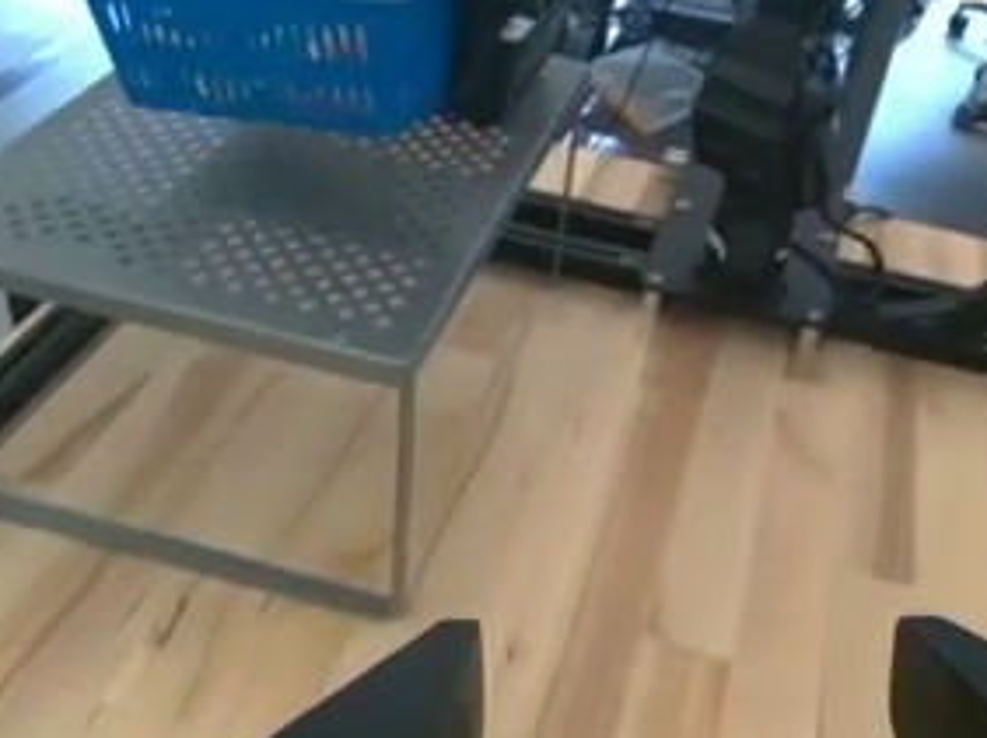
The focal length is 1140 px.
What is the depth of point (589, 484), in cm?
62.9
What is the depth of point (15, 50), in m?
2.825
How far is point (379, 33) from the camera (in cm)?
43.5
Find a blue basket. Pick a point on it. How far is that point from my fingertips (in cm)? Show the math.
Where the fingertips would meet: pixel (704, 666), depth ≈ 11.0 cm
Blue basket: pixel (260, 33), depth ≈ 44.5 cm
Ahead = object depth - fingertip depth = 44.5 - 11.0 = 33.5 cm
Right of the fingertips ≈ -14.3 cm
Down from the fingertips ≈ -19.1 cm
Distance = √(ahead² + right² + down²) = √(33.5² + (-14.3)² + (-19.1)²) = 41.1 cm
